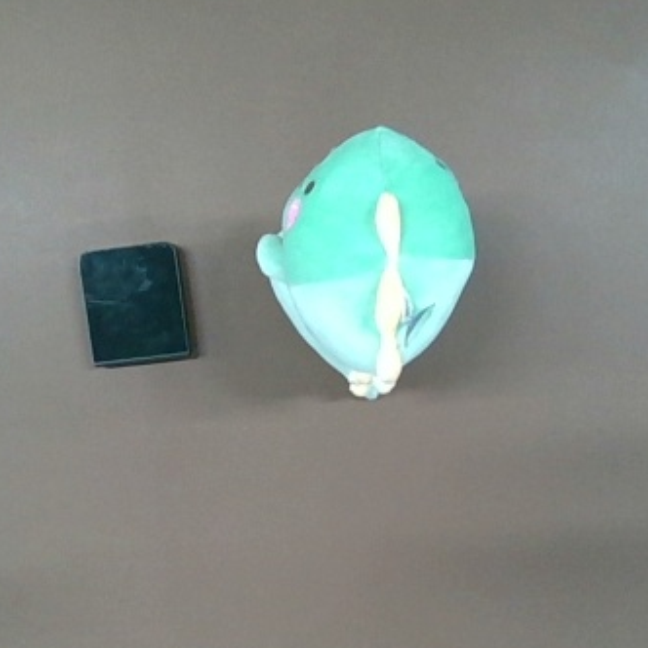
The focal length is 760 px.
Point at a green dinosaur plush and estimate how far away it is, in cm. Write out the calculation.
Location: (369, 256)
Endpoints: (294, 190), (446, 319)
Apparent size = √((446 − 294)² + (319 − 190)²) = 199 px
Actual size ≈ 10.5 cm
Depth = focal length × actual size / apparent size = 760 × 10.5 / 199 = 40.1 cm
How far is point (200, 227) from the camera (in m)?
0.551
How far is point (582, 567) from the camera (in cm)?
57.8
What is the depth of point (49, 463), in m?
0.584
